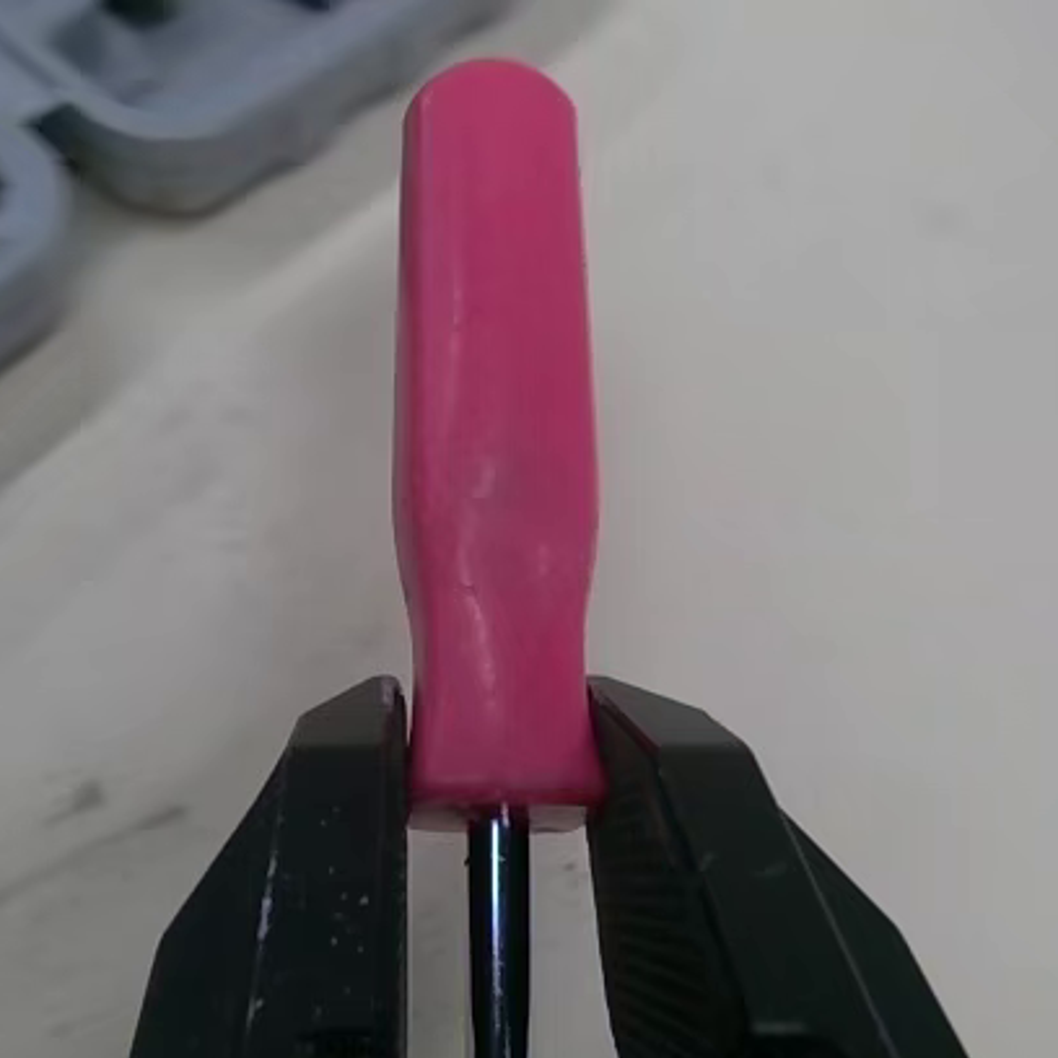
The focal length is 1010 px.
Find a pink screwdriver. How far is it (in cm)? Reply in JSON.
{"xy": [491, 519], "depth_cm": 9.7}
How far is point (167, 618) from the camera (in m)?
0.137
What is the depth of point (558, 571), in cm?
9.6
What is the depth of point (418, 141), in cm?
11.1
